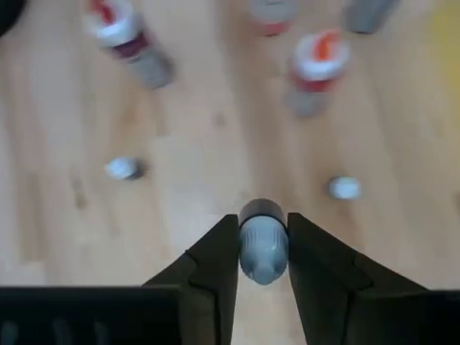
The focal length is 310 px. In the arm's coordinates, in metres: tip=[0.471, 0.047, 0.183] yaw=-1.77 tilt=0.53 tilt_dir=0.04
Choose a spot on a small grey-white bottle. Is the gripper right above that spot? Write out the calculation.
Small grey-white bottle: pixel (263, 239)
Spot straight below the gripper: (266, 229)
Gap right in the picture ≈ 0.000 m
Gap up in the picture ≈ -0.003 m
Picture right, in the arm's axes = (cos(yaw), sin(yaw)) = (cos(-1.77), sin(-1.77)) = (-0.198, -0.980)
Picture up, in the arm's axes = (-sin(yaw), cos(yaw)) = (0.980, -0.198)
Move = gap right · picture right + gap up · picture up = 0.000 · (-0.198, -0.980) + (-0.003) · (0.980, -0.198) = (-0.003, 0.001) m
Target = tip + move = (0.471, 0.047) + (-0.003, 0.001) = (0.468, 0.048) m
Length of the move = √((-0.003)² + 0.001²) = 0.003 m
Lined up (within 0.02 m)? 0.003 < 0.02, so yes
